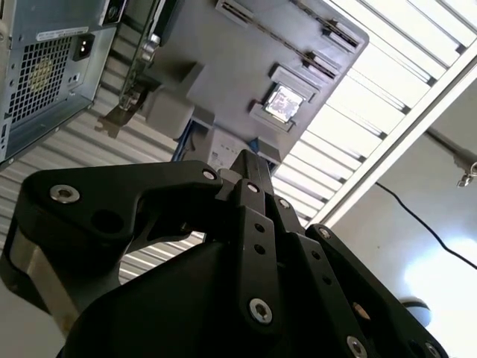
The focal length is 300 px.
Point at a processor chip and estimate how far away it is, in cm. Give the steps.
Location: (284, 104)
Edges: (275, 116), (292, 90)
Size in the image = √((292 - 275)² + (116 - 90)²) = 31 px
Actual size ≈ 3.5 cm
Distance = focal length × actual size / size in the image = 300 × 3.5 / 31 = 33.9 cm
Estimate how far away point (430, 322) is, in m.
1.913
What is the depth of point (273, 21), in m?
0.302
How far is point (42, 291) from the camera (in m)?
0.068
